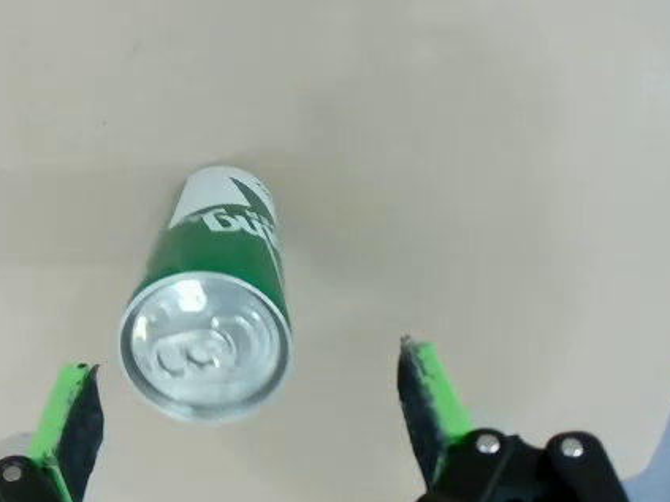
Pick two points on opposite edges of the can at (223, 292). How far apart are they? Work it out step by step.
True size ≈ 4.4 cm
Endpoints: (135, 292), (284, 292)
Size in pixels = 284 - 135 = 149 px
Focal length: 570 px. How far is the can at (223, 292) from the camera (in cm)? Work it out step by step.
Depth = focal length · true size / size in pixels = 570 · 4.4 / 149 = 16.8 cm
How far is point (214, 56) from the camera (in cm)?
26.5
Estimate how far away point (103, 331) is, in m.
0.310
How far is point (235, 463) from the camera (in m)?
0.343
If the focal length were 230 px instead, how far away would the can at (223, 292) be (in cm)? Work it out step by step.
Depth = focal length · true size / size in pixels = 230 · 4.4 / 149 = 6.8 cm
